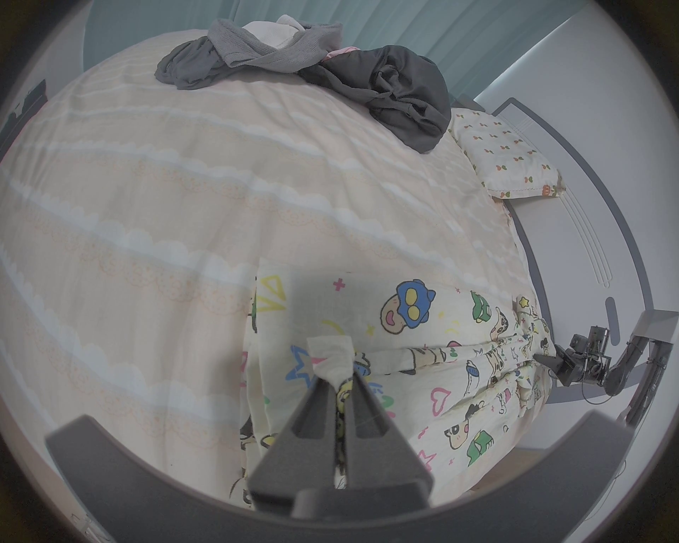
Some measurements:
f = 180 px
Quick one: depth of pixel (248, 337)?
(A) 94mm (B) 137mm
A

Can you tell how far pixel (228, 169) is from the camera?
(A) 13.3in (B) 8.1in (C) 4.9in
C

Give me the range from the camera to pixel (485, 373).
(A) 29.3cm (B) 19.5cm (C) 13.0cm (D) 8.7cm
C

